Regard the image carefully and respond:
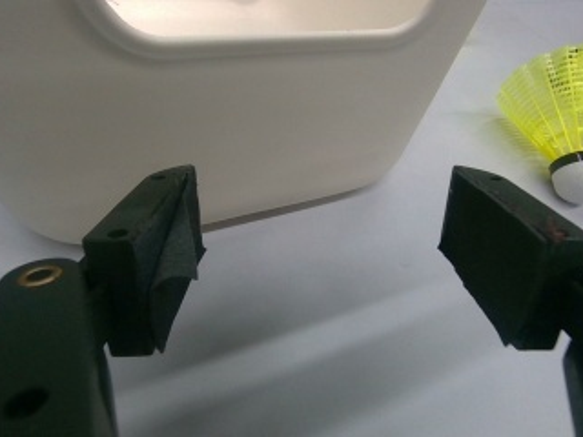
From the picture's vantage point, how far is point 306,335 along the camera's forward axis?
0.144m

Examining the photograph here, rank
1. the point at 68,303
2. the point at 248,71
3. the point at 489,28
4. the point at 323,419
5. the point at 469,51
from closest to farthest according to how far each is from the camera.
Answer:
the point at 68,303 → the point at 248,71 → the point at 323,419 → the point at 469,51 → the point at 489,28

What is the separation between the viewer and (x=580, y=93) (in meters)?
0.208

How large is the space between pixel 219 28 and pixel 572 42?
0.341 metres

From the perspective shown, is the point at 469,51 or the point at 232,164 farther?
the point at 469,51

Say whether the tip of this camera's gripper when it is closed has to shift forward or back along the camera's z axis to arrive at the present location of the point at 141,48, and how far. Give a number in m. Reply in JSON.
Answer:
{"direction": "back", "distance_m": 0.020}

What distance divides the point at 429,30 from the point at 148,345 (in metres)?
0.116

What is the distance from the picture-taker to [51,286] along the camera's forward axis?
7.0 cm

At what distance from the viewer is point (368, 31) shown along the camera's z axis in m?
0.110

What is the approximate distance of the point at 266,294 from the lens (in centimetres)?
15.2

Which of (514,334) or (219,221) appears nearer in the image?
(514,334)

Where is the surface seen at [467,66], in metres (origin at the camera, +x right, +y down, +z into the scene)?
(0.137, -0.118, 0.301)

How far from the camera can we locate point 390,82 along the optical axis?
0.134m

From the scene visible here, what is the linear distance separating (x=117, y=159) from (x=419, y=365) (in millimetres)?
124

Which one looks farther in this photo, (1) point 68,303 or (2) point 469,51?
(2) point 469,51

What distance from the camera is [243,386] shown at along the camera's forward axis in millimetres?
130

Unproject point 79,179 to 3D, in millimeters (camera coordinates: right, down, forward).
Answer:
(-62, -11, 117)

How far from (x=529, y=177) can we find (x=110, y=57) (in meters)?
0.226

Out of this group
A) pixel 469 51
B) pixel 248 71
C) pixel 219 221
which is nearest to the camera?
pixel 248 71

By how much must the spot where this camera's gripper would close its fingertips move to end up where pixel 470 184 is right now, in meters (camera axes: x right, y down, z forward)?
(0.036, -0.004, -0.012)

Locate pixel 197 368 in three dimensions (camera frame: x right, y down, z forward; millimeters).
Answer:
(-31, 50, 131)

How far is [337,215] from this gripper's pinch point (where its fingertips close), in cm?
7.6

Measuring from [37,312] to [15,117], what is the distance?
0.057 m

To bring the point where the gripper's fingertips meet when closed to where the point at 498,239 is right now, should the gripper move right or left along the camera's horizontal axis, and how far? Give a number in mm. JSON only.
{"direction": "right", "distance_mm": 37}

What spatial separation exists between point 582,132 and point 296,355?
0.643ft

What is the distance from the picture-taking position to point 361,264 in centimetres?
16.7

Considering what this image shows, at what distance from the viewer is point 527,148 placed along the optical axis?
9.65 inches
